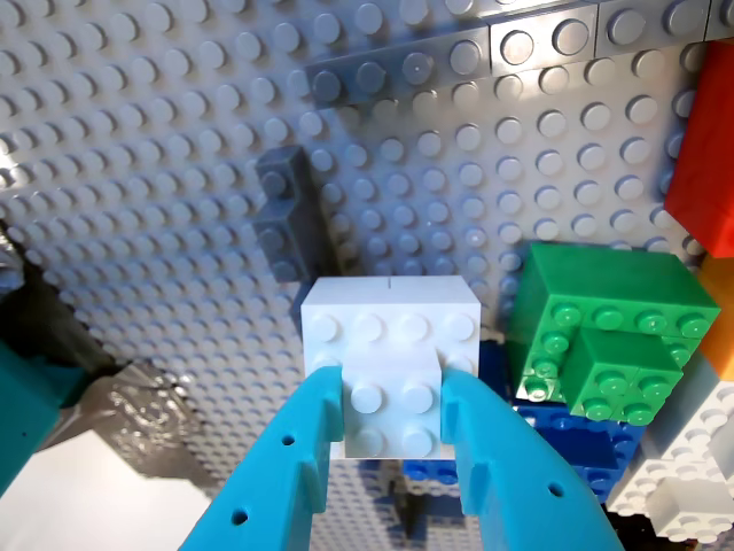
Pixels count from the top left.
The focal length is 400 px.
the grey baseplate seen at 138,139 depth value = 8.8 cm
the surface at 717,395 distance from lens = 8.3 cm
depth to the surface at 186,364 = 13.5 cm
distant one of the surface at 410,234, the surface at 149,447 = the surface at 149,447
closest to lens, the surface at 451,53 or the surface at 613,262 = the surface at 451,53
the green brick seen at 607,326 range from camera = 7.4 cm
